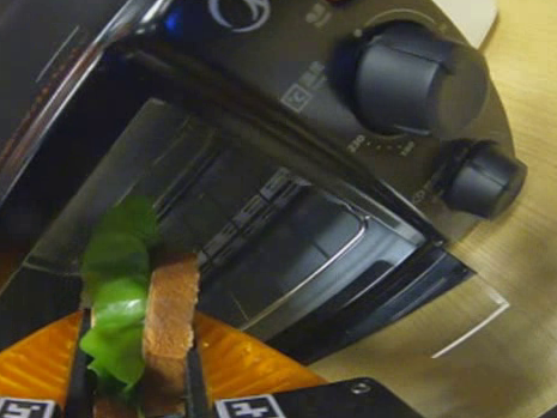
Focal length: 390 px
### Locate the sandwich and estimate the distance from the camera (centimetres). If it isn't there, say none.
(x=144, y=322), 10.5 centimetres

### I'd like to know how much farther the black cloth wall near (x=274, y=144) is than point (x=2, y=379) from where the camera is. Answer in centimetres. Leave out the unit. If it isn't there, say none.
none

